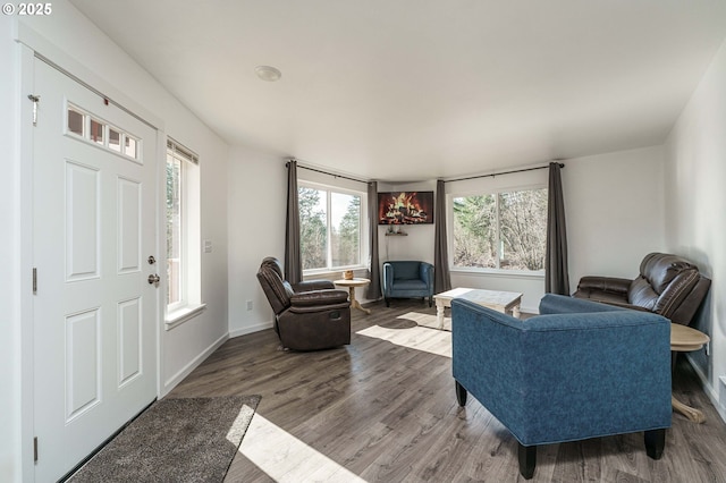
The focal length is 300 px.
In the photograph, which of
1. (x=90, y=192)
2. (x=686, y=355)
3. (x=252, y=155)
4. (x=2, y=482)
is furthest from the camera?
(x=252, y=155)

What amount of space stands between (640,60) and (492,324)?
2.13 m

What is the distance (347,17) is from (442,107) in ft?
4.56

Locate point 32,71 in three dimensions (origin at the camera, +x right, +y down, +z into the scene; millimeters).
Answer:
(-1510, -774, 1378)

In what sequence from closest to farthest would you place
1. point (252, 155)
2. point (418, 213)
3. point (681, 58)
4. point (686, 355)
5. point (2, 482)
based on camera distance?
point (2, 482) → point (681, 58) → point (686, 355) → point (252, 155) → point (418, 213)

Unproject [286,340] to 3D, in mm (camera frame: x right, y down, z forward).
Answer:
(-812, 1052, 3199)

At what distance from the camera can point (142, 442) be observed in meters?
1.79

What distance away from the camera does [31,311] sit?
1.37 metres

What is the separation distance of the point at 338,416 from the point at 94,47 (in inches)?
107

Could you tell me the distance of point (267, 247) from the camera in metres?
4.23

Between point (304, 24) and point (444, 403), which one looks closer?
point (304, 24)

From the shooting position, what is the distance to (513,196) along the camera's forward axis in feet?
16.9

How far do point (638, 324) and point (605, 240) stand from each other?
3558mm

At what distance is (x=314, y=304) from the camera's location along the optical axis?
3215 mm

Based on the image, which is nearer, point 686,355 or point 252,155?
point 686,355

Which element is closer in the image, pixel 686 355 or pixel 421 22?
pixel 421 22

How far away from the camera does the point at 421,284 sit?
5.41m

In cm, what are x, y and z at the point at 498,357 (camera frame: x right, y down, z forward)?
(71, 61, 158)

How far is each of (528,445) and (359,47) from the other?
2.38 m

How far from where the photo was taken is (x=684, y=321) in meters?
2.30

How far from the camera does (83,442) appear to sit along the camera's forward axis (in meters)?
1.63

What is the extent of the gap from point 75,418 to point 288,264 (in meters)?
2.82

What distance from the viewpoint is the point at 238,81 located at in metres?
2.32
